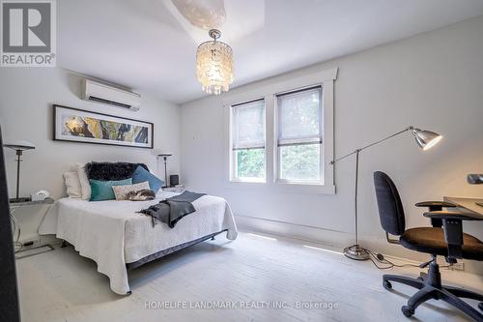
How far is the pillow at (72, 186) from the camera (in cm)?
287.3
